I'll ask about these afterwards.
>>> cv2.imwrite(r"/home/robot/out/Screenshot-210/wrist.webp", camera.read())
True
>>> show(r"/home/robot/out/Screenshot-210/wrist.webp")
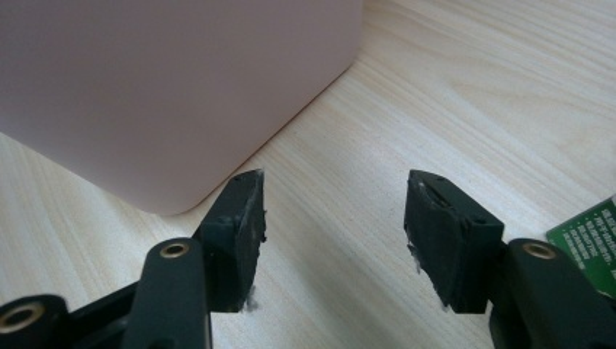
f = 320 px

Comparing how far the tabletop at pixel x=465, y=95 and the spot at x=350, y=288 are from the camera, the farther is the tabletop at pixel x=465, y=95.
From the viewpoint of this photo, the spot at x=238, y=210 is 7.5 cm away.
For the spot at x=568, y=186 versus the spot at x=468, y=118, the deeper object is the spot at x=468, y=118.
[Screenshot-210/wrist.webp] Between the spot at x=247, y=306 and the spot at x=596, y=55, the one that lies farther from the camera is the spot at x=596, y=55.
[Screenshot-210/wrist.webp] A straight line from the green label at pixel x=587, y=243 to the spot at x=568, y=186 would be 3.5 cm long.
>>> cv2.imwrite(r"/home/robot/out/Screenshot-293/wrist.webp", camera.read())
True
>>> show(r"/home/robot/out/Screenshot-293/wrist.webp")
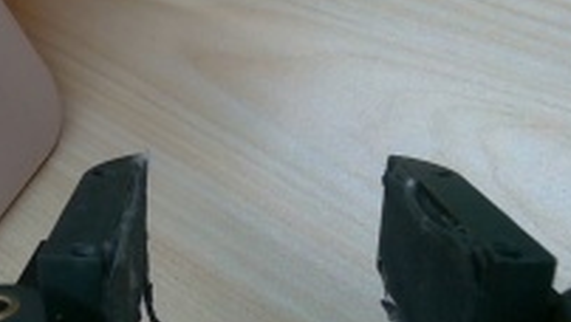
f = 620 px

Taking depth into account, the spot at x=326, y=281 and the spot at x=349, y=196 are 2.4 cm apart.
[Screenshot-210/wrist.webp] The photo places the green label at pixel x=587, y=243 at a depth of 11.0 cm.
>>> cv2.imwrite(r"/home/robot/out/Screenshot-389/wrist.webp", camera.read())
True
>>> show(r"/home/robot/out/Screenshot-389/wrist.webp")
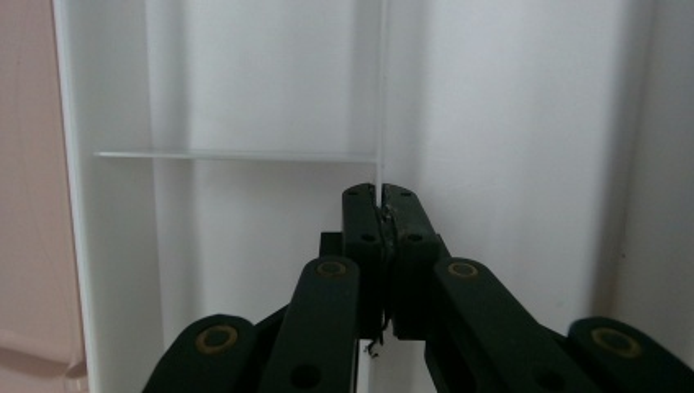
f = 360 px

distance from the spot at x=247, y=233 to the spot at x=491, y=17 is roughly 14.7 cm
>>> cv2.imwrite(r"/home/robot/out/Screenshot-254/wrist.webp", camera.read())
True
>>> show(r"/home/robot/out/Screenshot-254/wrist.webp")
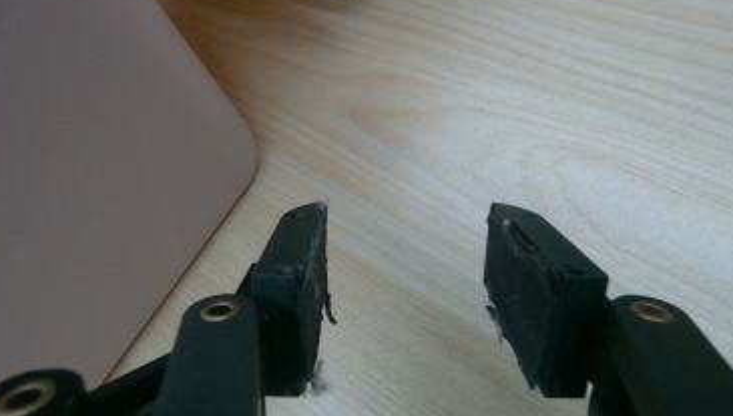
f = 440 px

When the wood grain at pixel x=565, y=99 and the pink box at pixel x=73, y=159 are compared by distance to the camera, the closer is the pink box.
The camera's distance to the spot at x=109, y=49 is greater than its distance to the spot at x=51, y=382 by 6.3 cm.
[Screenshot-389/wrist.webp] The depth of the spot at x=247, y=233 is 17.3 cm.
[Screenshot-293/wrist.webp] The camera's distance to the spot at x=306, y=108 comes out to 18.0 cm.
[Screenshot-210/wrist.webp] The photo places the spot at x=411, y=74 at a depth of 17.4 cm.
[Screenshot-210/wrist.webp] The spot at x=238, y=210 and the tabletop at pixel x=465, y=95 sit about 14.1 cm from each other.
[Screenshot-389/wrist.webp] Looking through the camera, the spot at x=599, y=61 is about 14.9 cm away.
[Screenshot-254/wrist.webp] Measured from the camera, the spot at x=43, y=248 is 12.6 cm away.
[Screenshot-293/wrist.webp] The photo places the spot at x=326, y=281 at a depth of 15.7 cm.
